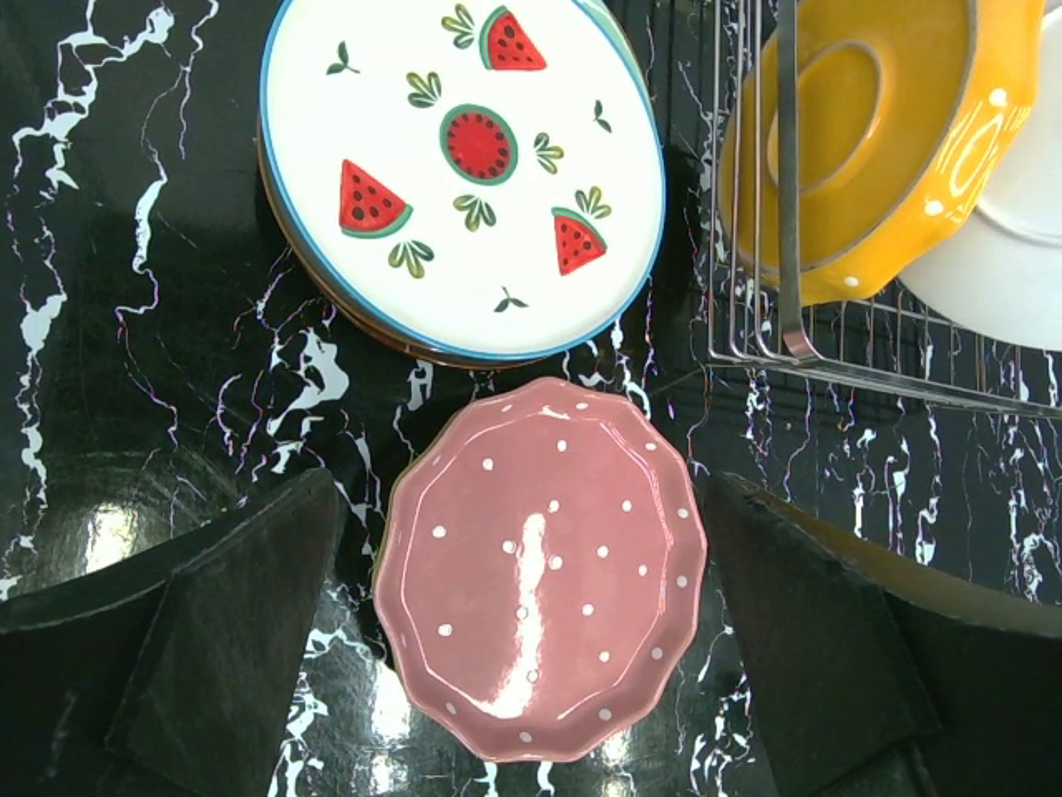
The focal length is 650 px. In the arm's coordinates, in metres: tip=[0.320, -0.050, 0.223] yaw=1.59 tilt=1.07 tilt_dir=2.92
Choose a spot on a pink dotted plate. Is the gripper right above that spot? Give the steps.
Pink dotted plate: at (540, 573)
Going straight down, the gripper lands at: (365, 497)
Offset right in the image: about 0.089 m
Offset up in the image: about -0.039 m
Image right, in the arm's axes = (cos(yaw), sin(yaw)) = (cos(1.59), sin(1.59)) = (-0.019, 1.000)
Image up, in the arm's axes = (-sin(yaw), cos(yaw)) = (-1.000, -0.019)
Move = offset right * image right + offset up * image up = 0.089 * (-0.019, 1.000) + (-0.039) * (-1.000, -0.019) = (0.037, 0.090) m
Goal = tip + move = (0.320, -0.050) + (0.037, 0.090) = (0.357, 0.040) m
Distance to move = sqrt(0.037^2 + 0.090^2) = 0.097 m
Lined up (within 0.02 m)? 0.097 >= 0.02, so no
